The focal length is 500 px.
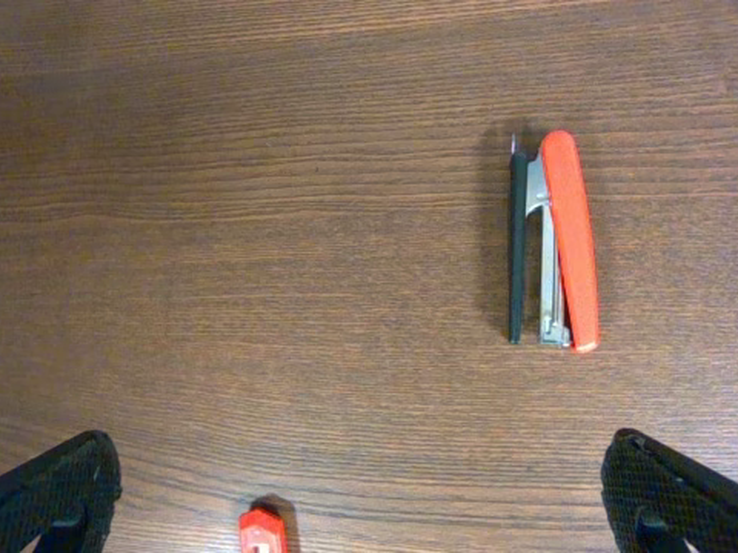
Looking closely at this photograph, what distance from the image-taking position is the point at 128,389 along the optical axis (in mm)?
296

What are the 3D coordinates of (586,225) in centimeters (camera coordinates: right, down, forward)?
(10.0, -2.4, 23.0)

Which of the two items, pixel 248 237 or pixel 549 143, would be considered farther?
pixel 248 237

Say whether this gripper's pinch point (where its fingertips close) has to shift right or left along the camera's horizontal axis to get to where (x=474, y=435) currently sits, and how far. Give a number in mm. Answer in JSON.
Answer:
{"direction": "right", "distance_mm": 55}

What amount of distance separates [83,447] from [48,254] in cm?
28.3

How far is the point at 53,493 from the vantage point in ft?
0.248

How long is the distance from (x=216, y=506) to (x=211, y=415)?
0.050 metres

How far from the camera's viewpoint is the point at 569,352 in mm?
246

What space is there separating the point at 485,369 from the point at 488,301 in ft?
0.113

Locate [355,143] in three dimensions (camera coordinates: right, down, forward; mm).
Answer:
(-7, -74, 279)

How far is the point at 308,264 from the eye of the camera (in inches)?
10.97

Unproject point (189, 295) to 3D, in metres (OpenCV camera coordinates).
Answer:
(-0.105, 0.011, 0.293)

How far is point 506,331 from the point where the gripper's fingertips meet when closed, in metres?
0.174

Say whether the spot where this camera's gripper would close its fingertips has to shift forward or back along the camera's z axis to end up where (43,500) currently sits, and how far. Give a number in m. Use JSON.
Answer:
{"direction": "back", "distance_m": 0.022}

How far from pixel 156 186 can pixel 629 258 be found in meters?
0.268

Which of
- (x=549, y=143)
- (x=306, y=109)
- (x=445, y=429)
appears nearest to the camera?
(x=549, y=143)

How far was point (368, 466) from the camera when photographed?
26.3cm

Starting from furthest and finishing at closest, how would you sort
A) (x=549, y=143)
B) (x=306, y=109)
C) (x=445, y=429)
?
(x=306, y=109)
(x=445, y=429)
(x=549, y=143)

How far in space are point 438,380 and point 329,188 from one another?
12.0cm

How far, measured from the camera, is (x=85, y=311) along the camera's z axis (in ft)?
1.006

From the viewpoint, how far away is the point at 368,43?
0.927ft

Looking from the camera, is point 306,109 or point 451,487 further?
point 306,109

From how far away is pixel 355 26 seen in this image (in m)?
0.285

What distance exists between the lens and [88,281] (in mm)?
308

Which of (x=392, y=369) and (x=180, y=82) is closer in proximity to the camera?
(x=392, y=369)

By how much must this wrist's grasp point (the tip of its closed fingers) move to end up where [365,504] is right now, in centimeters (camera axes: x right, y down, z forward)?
(0.0, 8.6, 16.6)

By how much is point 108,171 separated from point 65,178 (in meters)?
0.032
